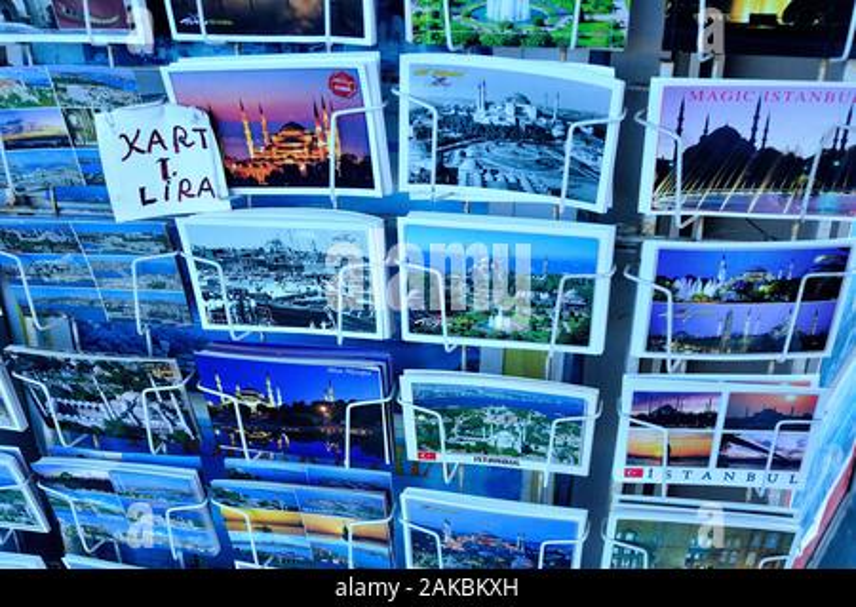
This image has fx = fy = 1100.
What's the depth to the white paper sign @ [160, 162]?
~777 mm
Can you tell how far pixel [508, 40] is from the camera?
~705 mm
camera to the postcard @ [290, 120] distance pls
~747 mm
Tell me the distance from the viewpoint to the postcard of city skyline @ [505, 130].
~721 mm
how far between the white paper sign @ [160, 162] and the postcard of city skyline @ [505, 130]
~247 mm
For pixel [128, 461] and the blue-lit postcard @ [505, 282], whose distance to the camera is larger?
pixel [128, 461]
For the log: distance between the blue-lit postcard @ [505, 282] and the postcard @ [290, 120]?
~185 mm
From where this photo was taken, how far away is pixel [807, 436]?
~791 mm
